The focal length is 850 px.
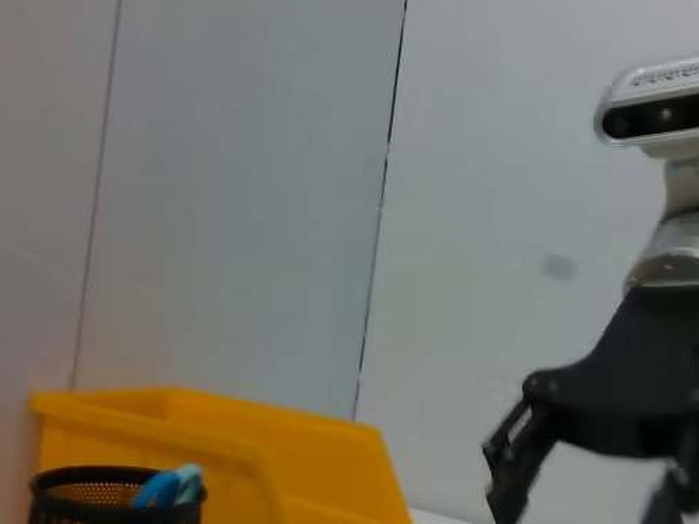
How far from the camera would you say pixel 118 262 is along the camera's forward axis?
1.993 feet

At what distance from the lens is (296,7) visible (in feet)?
2.551

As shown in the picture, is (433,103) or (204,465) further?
(433,103)

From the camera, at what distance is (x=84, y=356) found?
0.588 metres

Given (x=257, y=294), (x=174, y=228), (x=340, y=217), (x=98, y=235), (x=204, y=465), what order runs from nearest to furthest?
(x=204, y=465)
(x=98, y=235)
(x=174, y=228)
(x=257, y=294)
(x=340, y=217)

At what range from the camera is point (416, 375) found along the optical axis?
90.7cm

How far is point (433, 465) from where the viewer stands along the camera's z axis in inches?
35.04

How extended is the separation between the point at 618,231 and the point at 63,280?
0.521 meters

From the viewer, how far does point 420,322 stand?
2.986ft

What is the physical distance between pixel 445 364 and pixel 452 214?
0.158m

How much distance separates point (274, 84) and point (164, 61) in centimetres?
14.1

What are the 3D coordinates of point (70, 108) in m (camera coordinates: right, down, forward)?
(-0.182, -0.100, 0.561)

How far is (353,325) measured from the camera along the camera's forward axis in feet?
3.008

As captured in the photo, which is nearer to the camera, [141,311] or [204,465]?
[204,465]

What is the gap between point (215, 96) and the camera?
0.686 meters

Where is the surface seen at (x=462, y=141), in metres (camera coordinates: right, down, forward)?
(0.119, -0.127, 0.908)

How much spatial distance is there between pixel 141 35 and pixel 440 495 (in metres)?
0.542

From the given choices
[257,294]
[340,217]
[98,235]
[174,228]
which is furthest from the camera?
[340,217]

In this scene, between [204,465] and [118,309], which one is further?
[118,309]

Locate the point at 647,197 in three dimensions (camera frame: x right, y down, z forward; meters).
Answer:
(0.282, -0.061, 0.822)

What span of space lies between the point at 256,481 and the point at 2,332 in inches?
7.56

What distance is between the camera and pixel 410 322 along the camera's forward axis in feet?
3.002

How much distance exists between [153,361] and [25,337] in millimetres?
123
